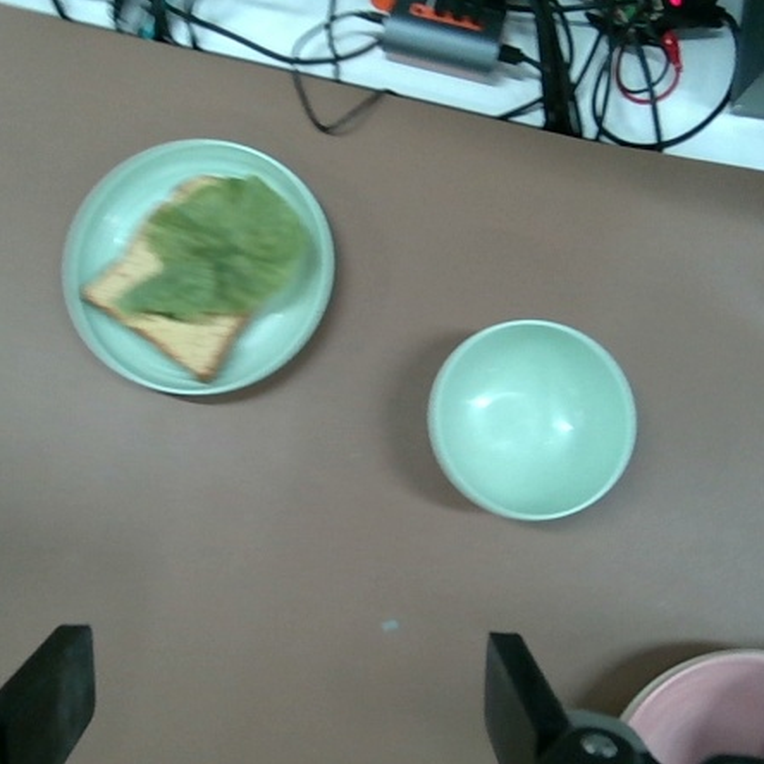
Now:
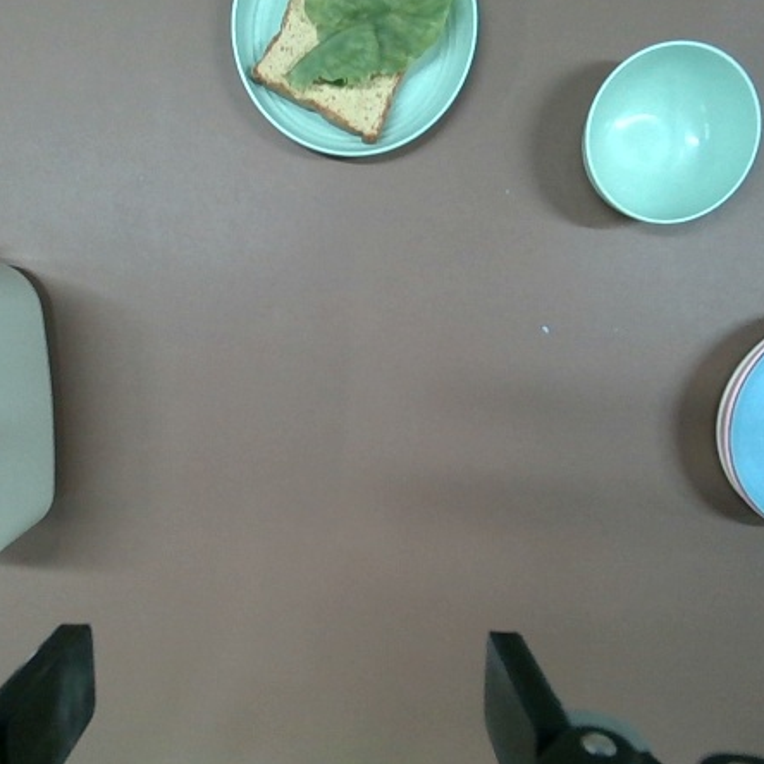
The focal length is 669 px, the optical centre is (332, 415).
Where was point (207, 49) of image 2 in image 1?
[51, 265]
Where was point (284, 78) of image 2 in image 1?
[114, 302]
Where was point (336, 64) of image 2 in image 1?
[168, 296]
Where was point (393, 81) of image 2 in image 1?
[234, 322]
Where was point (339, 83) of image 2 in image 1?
[169, 315]
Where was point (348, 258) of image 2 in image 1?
[162, 506]
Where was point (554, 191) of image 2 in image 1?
[410, 462]
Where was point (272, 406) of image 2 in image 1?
hidden
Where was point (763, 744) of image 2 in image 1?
out of view
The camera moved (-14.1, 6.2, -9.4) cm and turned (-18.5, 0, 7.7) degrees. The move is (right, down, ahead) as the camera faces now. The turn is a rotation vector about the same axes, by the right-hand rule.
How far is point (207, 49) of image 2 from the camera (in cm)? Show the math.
Same point in image 1: (51, 265)
Lens distortion: small
With the camera's turn undone = (51, 265) rotated by (18.5, 0, -7.7) degrees = (-21, 59)
Parallax in x = -21 − 207 = -228 px
Pixels from centre = -21 − 332 = -353 px
Depth = (focal length × move right − pixels from centre × move ahead) / parallax = (669 × (-14.1) − (-353) × (-9.4)) / (-228) = (-9432.9 − 3318.2) / (-228) = -12751.1 / (-228) = 55.9 cm
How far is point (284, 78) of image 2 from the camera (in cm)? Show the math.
Same point in image 1: (114, 302)
Lens distortion: small
With the camera's turn undone = (114, 302) rotated by (18.5, 0, -7.7) degrees = (60, 94)
Parallax in x = 60 − 284 = -224 px
Pixels from centre = 60 − 332 = -272 px
Depth = (focal length × move right − pixels from centre × move ahead) / parallax = (669 × (-14.1) − (-272) × (-9.4)) / (-224) = (-9432.9 − 2556.8) / (-224) = -11989.7 / (-224) = 53.5 cm
